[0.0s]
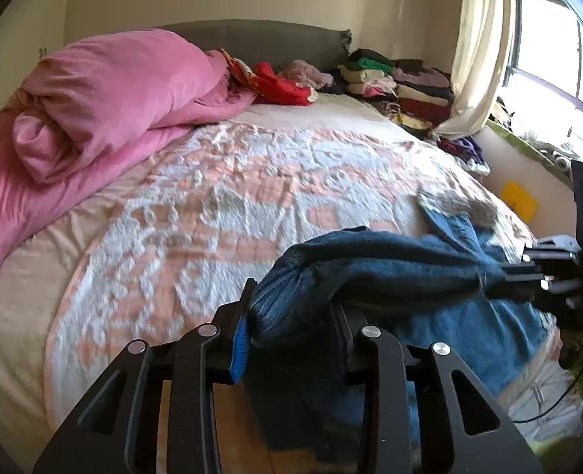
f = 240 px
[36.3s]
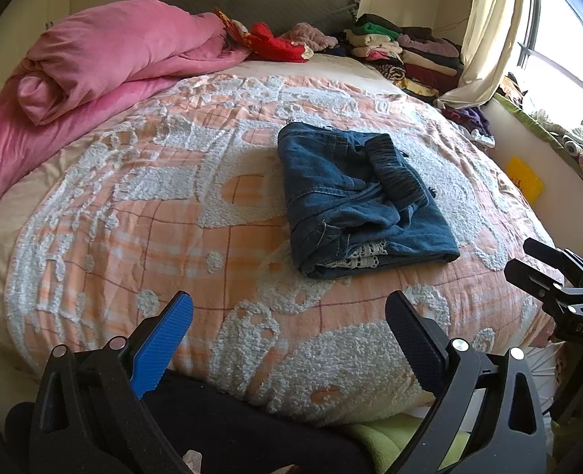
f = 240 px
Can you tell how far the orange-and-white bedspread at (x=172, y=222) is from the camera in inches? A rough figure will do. Around 8in.
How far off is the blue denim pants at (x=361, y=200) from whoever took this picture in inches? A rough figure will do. Around 8in.
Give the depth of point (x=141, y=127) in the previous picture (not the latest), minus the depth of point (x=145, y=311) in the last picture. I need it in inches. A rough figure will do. 6in.
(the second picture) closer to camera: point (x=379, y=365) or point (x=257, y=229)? Point (x=379, y=365).
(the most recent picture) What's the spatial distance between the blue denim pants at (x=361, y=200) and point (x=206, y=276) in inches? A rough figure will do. Around 6in.
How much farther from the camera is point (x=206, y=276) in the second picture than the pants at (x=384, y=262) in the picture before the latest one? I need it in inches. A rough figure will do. 3in.
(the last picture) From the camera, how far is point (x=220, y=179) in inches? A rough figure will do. Around 10in.
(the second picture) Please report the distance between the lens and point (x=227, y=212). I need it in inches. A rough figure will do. Around 9in.
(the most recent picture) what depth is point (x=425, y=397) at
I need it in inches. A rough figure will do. Around 7in.
